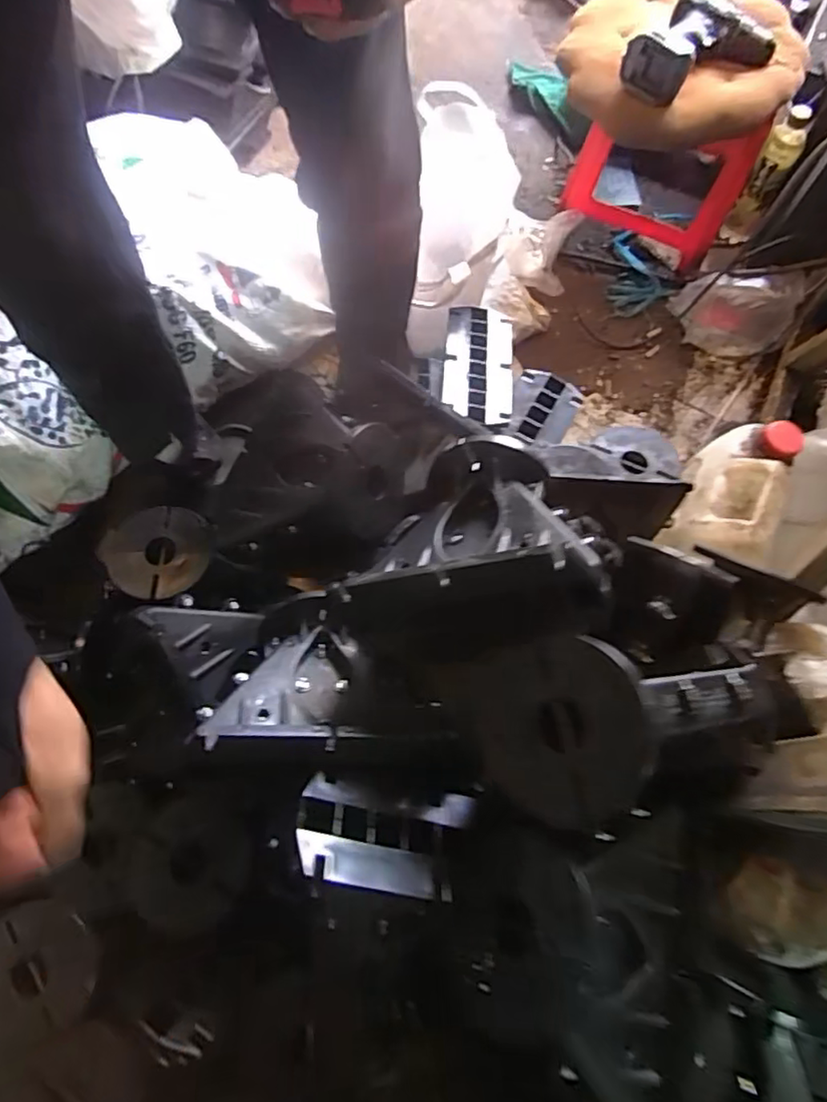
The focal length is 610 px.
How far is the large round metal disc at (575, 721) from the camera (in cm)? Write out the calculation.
Edge pixels: (573, 635), (571, 830)
Physical size: about 12.9 cm
Size in the image = sqrt((573 - 571)^2 + (830 - 635)^2) = 195 px
Depth = focal length * physical size / size in the image = 610 * 12.9 / 195 = 40.4 cm
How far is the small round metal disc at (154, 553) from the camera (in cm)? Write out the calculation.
Edge pixels: (97, 553), (211, 553)
Physical size: about 12.8 cm
Size in the image = 211 - 97 = 114 px
Depth = focal length * physical size / size in the image = 610 * 12.8 / 114 = 68.5 cm
